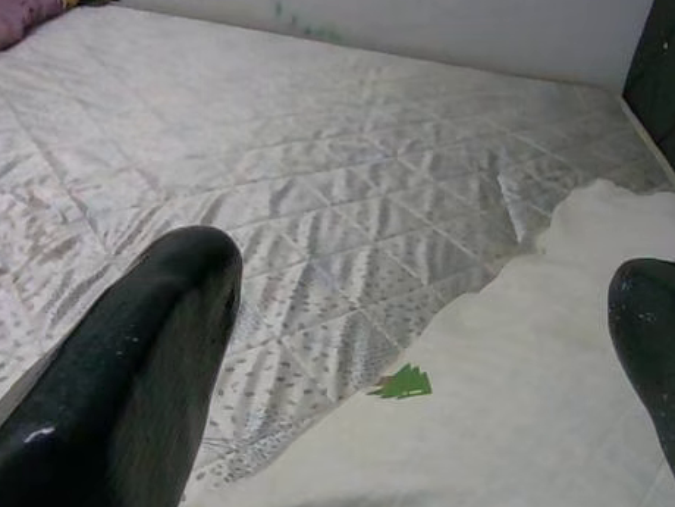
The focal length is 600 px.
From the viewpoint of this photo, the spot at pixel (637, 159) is 103.5 centimetres away.
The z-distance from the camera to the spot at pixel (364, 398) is 42.4 centimetres.
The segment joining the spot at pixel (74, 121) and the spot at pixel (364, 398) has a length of 73.5 centimetres.
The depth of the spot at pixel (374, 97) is 115.1 centimetres.
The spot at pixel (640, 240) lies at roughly 54.5 centimetres from the camera.
